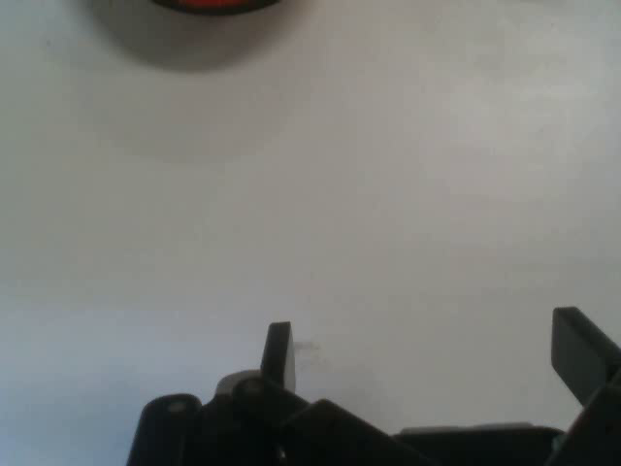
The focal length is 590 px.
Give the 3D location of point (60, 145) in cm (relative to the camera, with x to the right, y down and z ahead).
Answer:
(-14.9, -5.2, 35.3)

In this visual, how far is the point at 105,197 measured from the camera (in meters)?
0.354

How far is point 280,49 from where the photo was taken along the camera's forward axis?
353 millimetres

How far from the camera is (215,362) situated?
0.358 m

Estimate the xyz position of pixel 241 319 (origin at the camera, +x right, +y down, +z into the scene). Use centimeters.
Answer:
(-4.3, 5.3, 35.7)

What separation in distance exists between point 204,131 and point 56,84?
0.091 metres

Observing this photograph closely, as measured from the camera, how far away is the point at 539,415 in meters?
0.362

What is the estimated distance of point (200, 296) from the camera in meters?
0.356

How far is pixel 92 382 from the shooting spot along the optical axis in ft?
1.172

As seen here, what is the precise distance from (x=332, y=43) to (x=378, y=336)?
0.180 metres

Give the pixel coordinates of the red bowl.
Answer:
[216, 5]

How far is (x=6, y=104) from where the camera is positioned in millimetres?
351

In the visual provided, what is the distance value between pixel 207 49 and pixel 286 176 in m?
0.089

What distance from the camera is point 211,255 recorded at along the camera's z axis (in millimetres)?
356

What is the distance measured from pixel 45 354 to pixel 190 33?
0.211 meters
